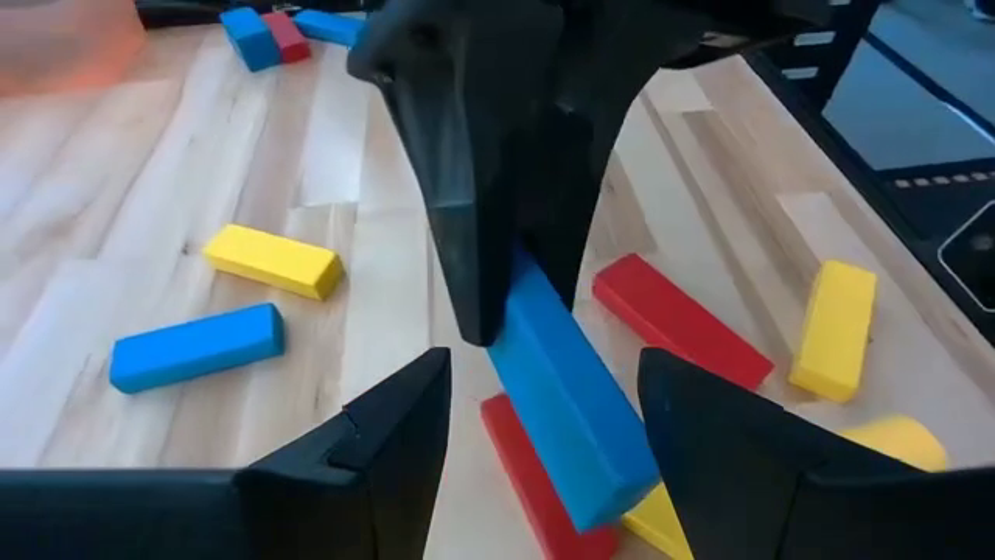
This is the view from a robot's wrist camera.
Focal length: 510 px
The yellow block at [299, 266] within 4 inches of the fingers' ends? no
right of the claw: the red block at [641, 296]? yes
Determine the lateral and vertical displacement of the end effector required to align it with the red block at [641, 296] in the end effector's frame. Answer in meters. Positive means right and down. (0.059, 0.036)
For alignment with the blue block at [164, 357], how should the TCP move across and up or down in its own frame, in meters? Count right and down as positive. (-0.170, 0.057)
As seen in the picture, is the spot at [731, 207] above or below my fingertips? above
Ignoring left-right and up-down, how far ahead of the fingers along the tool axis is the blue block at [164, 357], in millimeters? 113
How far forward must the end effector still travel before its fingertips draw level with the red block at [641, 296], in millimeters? 138
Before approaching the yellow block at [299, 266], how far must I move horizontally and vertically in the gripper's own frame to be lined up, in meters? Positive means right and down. (-0.120, 0.027)
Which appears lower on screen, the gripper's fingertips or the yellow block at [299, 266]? the gripper's fingertips
